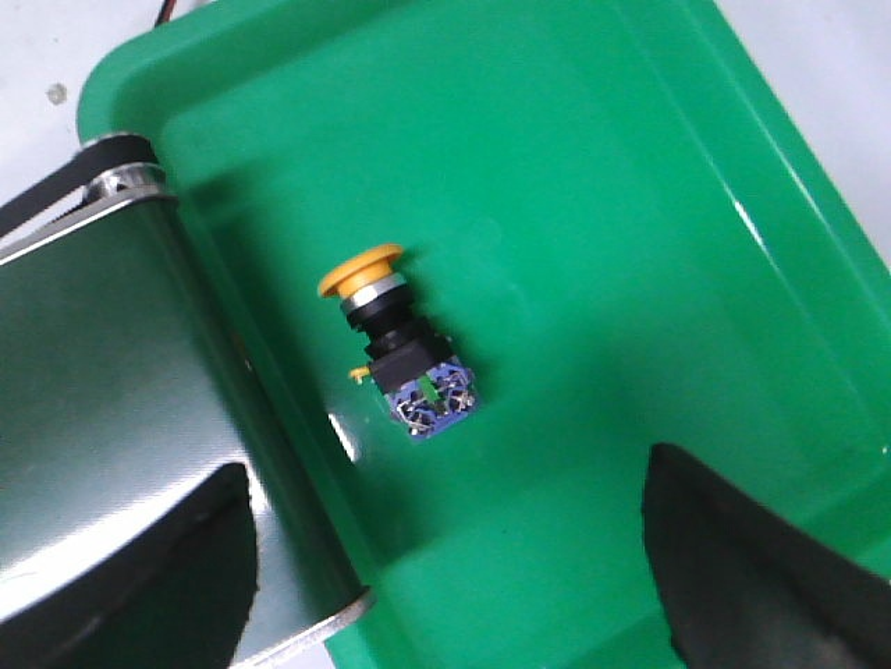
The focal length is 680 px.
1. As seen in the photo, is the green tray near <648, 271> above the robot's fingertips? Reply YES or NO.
YES
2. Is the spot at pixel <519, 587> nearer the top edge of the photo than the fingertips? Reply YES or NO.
NO
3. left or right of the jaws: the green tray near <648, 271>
right
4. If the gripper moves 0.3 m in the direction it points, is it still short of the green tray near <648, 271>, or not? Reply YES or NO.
NO
